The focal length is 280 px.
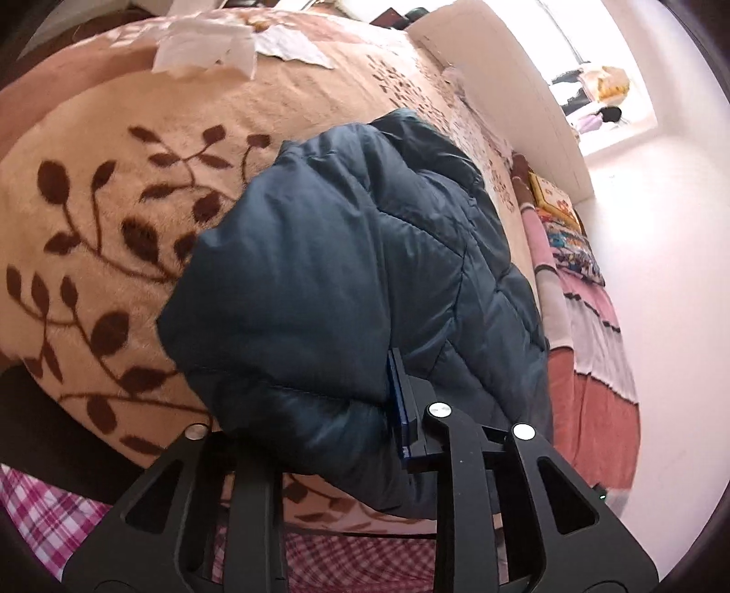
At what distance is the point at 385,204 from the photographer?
13.3cm

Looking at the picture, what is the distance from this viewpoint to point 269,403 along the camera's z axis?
6.8cm

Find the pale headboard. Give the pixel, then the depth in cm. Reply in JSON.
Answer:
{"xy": [515, 104], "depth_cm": 129.4}

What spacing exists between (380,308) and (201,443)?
79mm

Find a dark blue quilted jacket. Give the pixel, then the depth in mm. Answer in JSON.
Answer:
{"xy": [346, 283], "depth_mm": 94}

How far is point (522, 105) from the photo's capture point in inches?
50.53

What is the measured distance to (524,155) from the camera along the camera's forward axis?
1526mm

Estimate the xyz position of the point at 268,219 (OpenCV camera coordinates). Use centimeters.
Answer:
(-2.9, -2.3, 8.1)

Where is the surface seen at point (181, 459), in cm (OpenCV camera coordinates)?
(-4.7, 4.3, 5.1)

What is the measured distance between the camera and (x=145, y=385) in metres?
0.09

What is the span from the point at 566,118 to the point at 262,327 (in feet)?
7.29

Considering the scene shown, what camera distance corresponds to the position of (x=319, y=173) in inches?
4.43

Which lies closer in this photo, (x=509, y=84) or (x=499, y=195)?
(x=499, y=195)

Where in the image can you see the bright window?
(541, 36)

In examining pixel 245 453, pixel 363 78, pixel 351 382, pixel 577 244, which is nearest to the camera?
pixel 245 453

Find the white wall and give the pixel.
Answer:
(661,283)

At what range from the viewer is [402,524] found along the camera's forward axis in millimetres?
195

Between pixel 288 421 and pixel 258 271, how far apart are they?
0.137ft

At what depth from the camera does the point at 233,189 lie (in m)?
0.15

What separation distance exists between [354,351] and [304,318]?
0.02 metres

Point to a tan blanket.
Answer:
(104, 256)

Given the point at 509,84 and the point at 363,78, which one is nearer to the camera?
the point at 363,78
